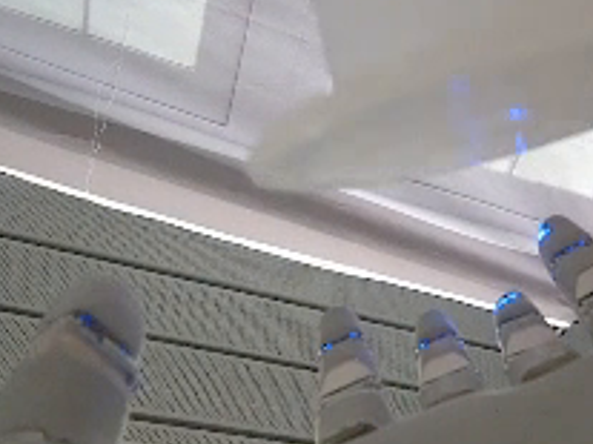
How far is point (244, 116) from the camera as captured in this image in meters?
0.795

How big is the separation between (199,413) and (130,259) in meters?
0.437

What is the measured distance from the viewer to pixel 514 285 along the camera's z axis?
892 millimetres

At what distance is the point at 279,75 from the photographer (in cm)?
76.2

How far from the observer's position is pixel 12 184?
1791 millimetres

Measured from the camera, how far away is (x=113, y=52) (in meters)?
0.772

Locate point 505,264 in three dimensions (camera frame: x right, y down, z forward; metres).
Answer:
(0.303, 0.056, 0.875)

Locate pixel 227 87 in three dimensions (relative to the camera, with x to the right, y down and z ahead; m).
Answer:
(-0.069, -0.142, 0.778)

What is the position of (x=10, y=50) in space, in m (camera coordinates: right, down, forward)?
(-0.297, -0.171, 0.786)

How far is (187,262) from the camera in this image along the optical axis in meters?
1.753

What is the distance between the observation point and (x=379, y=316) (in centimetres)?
169.8

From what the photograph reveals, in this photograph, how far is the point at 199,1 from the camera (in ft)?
2.381

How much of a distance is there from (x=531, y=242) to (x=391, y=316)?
88.0 centimetres

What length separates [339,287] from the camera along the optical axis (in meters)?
1.823
